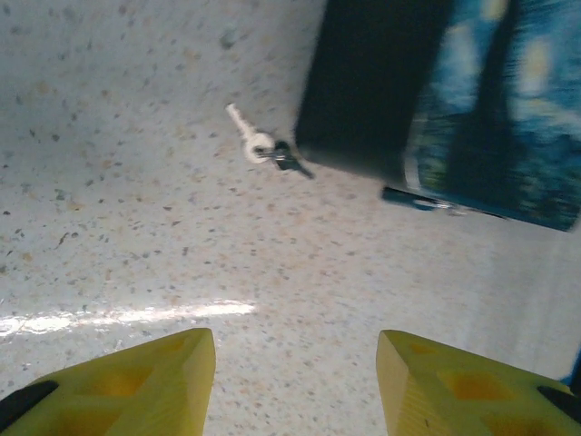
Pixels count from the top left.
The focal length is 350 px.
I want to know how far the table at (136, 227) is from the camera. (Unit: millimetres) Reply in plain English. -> Roughly 147 mm from the viewpoint.
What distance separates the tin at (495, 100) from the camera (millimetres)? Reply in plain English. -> The camera is 133 mm from the tin at (495, 100).
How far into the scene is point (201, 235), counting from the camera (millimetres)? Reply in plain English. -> Roughly 164 mm.
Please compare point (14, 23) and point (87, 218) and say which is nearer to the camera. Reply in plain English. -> Point (14, 23) is in front.
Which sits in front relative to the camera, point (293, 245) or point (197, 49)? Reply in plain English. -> Point (197, 49), I think.
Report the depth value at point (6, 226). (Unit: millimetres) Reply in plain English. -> The depth is 124 mm.
